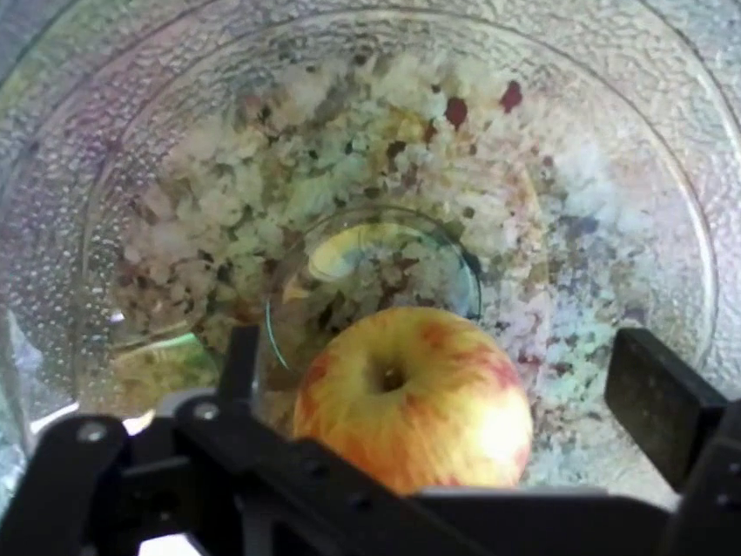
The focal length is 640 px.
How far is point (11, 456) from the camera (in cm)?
21.1
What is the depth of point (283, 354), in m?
0.28
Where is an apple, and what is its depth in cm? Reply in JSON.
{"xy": [410, 396], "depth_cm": 20.9}
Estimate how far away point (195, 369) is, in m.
0.28
